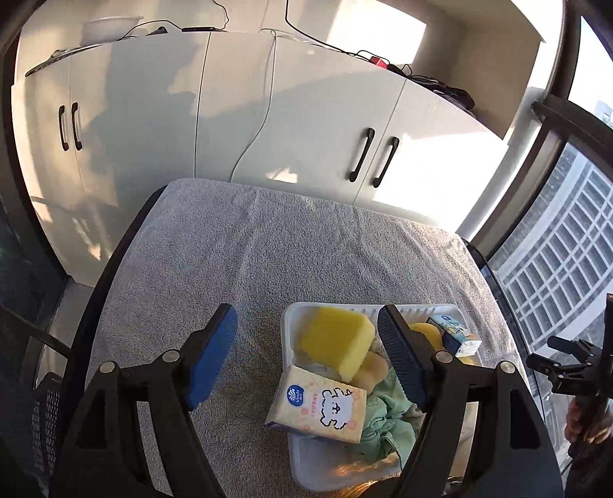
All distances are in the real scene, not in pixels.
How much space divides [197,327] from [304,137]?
395 mm

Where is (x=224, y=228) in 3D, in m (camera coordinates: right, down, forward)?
(-0.122, -0.030, 0.342)

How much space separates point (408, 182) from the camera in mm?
538

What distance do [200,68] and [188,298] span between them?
0.40 metres

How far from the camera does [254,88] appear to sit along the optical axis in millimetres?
365

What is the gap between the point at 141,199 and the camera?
50.9 centimetres

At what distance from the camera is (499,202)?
544mm

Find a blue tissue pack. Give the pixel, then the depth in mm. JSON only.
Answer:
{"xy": [456, 335], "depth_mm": 244}

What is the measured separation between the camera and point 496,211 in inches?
22.01

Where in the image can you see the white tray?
(320, 471)

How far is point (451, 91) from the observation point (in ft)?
1.57

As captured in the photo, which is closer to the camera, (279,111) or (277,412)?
(277,412)

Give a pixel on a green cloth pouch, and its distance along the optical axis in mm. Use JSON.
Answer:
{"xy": [385, 420], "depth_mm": 168}

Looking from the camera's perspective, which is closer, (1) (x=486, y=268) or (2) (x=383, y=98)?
(2) (x=383, y=98)

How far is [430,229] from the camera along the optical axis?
516 millimetres

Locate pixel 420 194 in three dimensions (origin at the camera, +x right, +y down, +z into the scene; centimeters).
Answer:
(29.6, -14.2, 56.5)

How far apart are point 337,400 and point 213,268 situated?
0.696ft

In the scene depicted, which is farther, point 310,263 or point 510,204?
point 510,204

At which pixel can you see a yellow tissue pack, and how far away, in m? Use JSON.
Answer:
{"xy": [320, 410], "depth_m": 0.153}

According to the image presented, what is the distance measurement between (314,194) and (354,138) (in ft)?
0.53

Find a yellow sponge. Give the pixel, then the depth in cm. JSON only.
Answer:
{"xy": [338, 343], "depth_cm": 21.5}

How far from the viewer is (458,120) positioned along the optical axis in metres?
0.41
